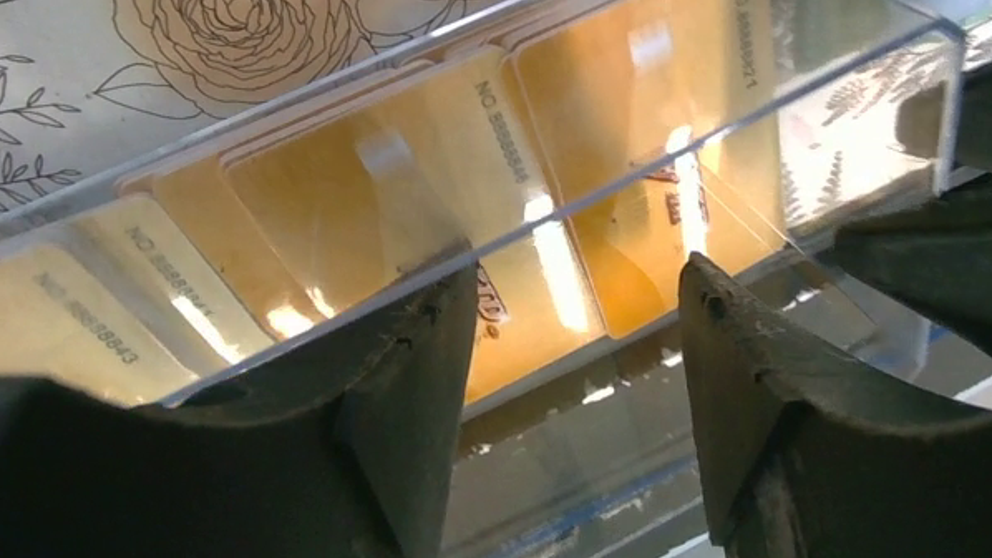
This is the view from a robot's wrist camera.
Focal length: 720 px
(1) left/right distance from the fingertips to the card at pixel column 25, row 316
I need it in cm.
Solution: 9.3 centimeters to the left
